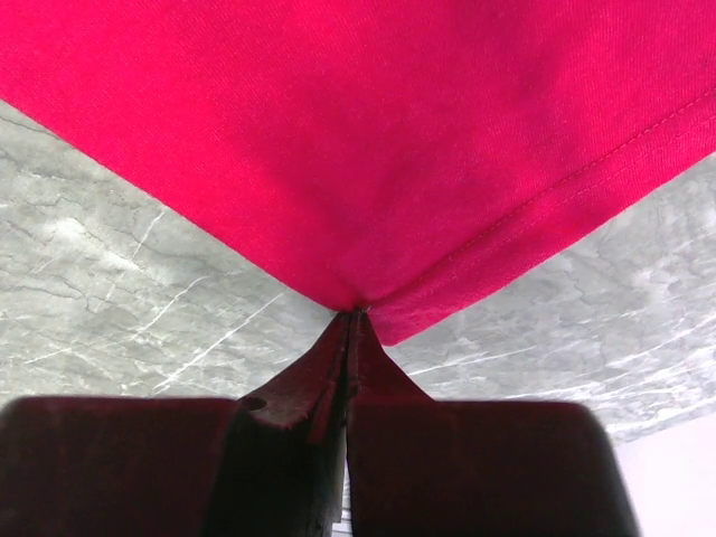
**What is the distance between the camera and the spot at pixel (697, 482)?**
approx. 30.6 centimeters

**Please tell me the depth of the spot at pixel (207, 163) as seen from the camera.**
approx. 9.7 centimeters

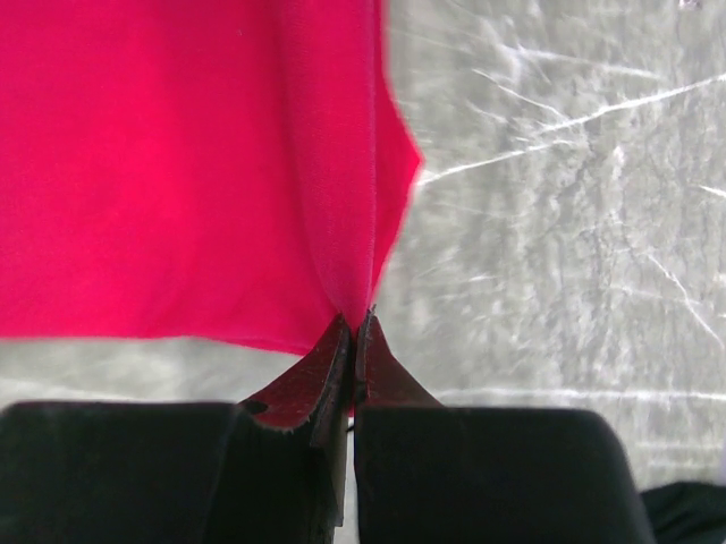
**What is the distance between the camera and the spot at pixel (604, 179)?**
approx. 26.0 centimeters

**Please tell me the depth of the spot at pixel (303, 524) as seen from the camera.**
approx. 6.2 centimeters

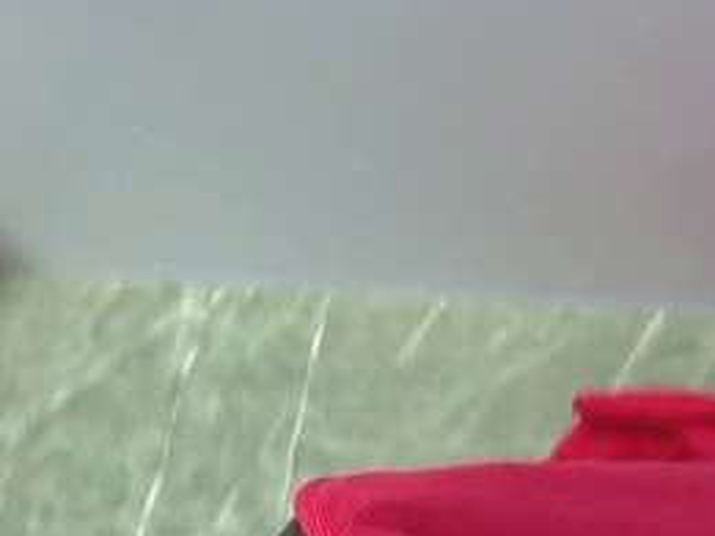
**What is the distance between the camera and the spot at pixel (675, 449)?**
approx. 61.3 centimeters

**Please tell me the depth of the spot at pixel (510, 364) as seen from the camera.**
approx. 71.6 centimeters

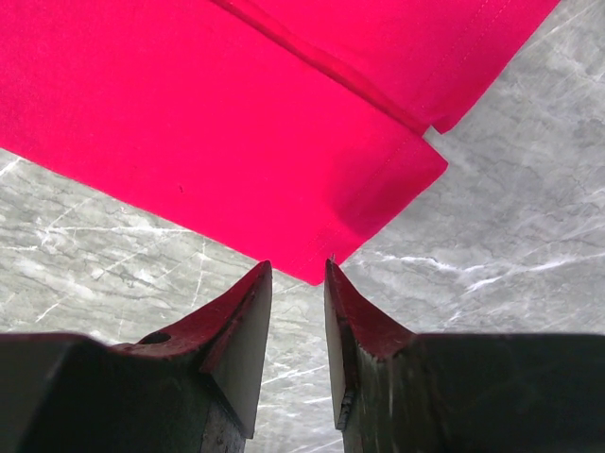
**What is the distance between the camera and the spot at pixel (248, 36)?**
approx. 14.9 centimeters

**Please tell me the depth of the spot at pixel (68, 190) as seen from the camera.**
approx. 19.6 centimeters

